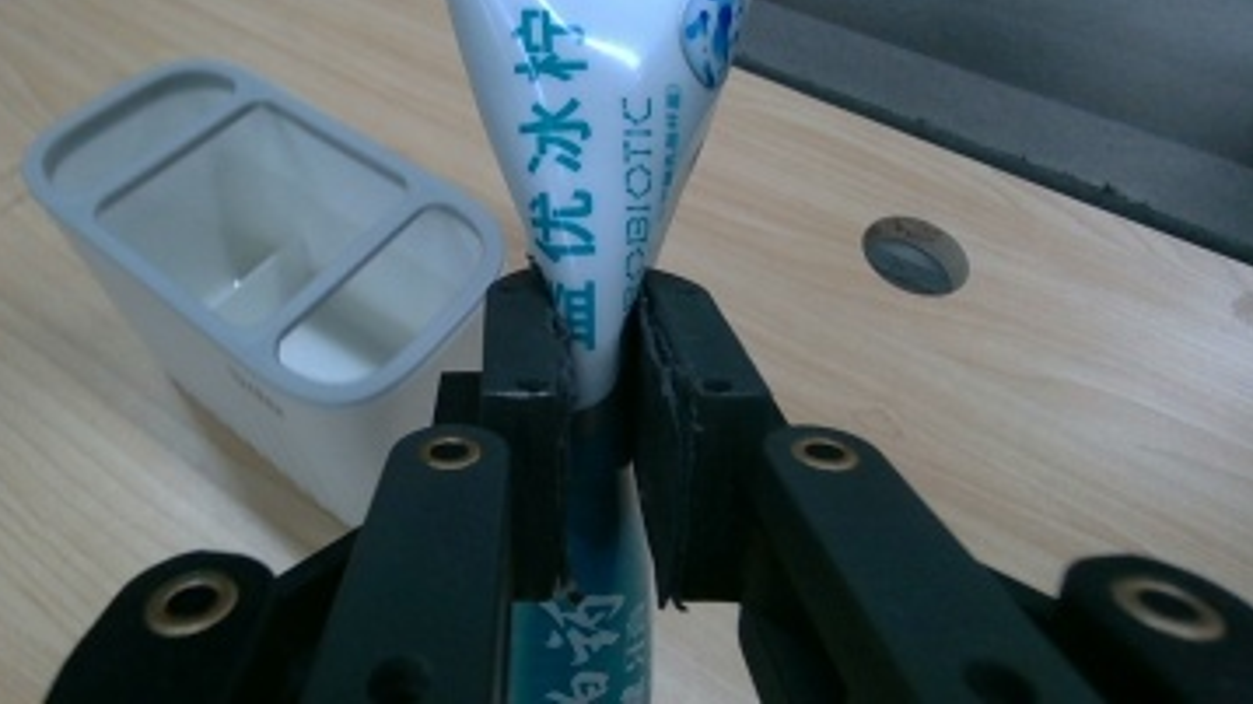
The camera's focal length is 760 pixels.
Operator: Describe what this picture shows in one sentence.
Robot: A black two-fingered gripper holds a white and teal tube with Chinese lettering above a light wooden surface, with a white, grey-rimmed holder standing to the left.
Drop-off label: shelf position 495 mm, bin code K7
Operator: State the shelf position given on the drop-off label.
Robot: 495 mm
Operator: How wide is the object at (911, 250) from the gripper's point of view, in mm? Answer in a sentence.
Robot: The object at (911, 250) measures 47 millimetres across.
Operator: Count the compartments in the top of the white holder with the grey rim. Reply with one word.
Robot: Three
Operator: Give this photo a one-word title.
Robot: Gripping
